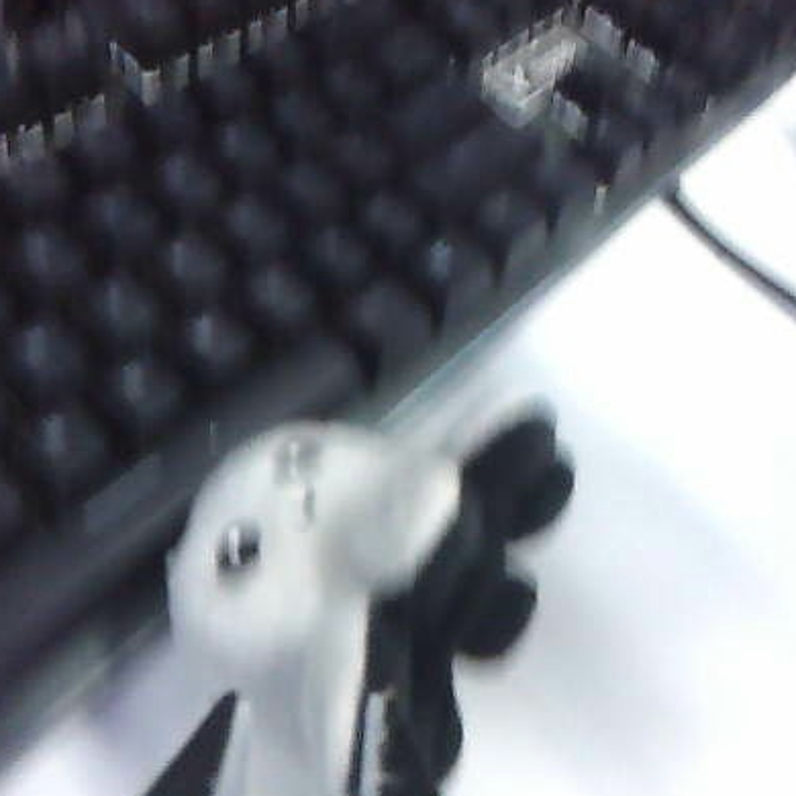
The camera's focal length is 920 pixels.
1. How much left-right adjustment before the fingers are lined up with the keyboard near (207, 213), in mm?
The left/right displacement of the keyboard near (207, 213) relative to the tool tip is 38 mm to the left.
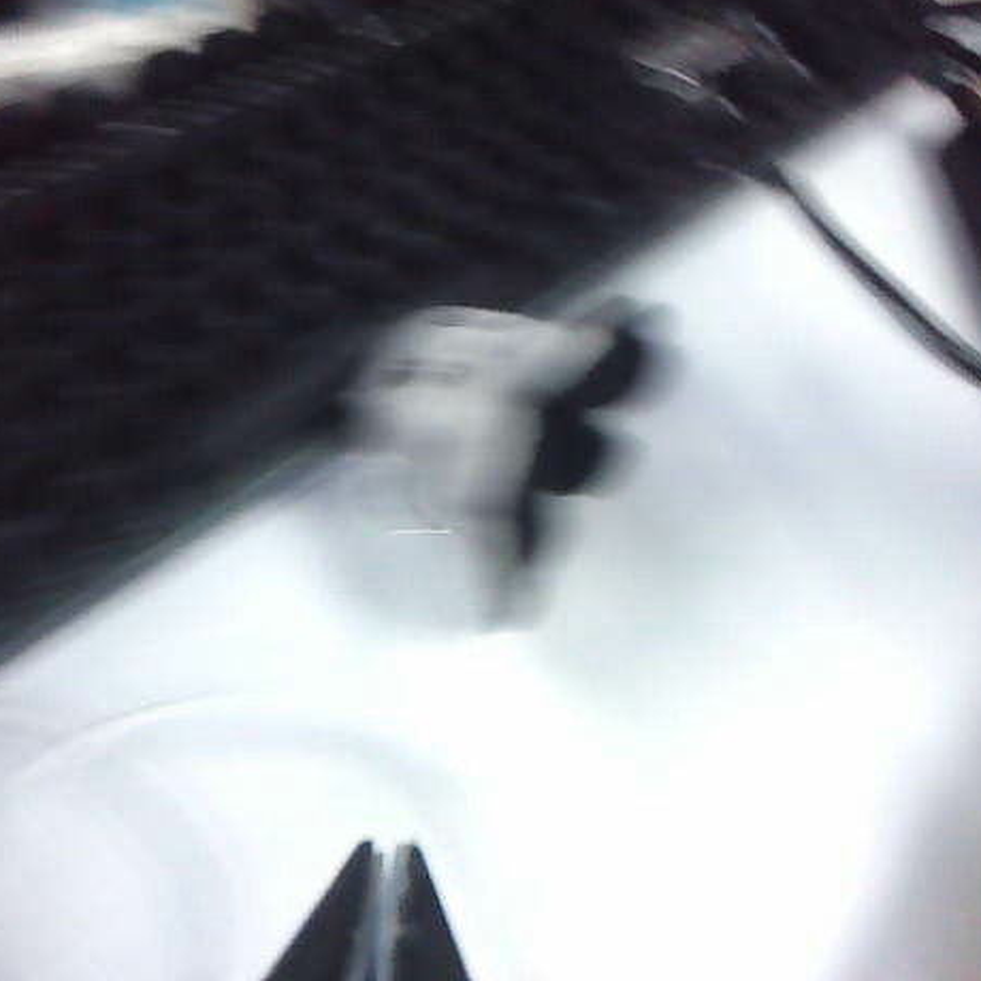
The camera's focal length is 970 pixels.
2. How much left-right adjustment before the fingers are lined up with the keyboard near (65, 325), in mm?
The left/right displacement of the keyboard near (65, 325) relative to the tool tip is 99 mm to the left.
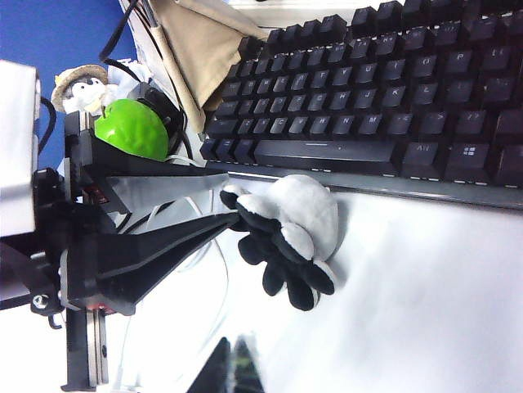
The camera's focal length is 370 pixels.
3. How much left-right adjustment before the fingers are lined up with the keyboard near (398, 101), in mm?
The left/right displacement of the keyboard near (398, 101) relative to the tool tip is 85 mm to the right.
